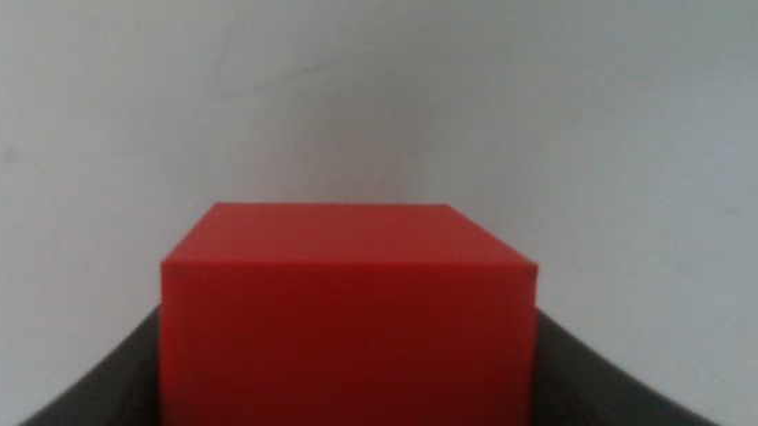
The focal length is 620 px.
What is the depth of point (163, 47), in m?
0.155
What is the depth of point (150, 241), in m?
0.159
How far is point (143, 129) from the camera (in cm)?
15.6
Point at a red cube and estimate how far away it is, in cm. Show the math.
Position in the image: (346, 310)
Endpoints: (161, 315), (535, 315)
Apparent span = 535 - 161 = 374 px
Actual span ≈ 5.4 cm
Distance = focal length × actual span / apparent span = 620 × 5.4 / 374 = 9.0 cm
